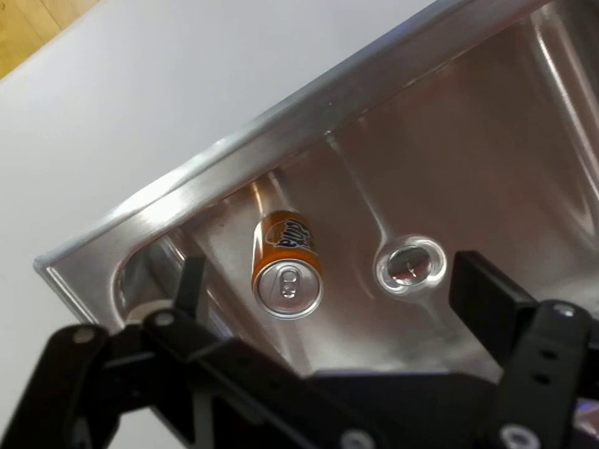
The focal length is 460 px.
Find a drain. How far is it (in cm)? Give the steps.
Pixel: (412, 259)
Edge pixels: (376, 274), (444, 254)
Span in the image = sqrt((444 - 376)^2 + (274 - 254)^2) = 71 px
Physical span ≈ 6.9 cm
Depth = focal length * physical span / span in the image = 460 * 6.9 / 71 = 44.7 cm
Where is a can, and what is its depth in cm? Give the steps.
Pixel: (287, 272)
Edge pixels: (253, 264), (319, 264)
Span in the image = 319 - 253 = 66 px
Physical span ≈ 5.1 cm
Depth = focal length * physical span / span in the image = 460 * 5.1 / 66 = 35.5 cm
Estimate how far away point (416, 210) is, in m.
0.44
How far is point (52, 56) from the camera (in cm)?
29.3
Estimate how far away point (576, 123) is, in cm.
37.3
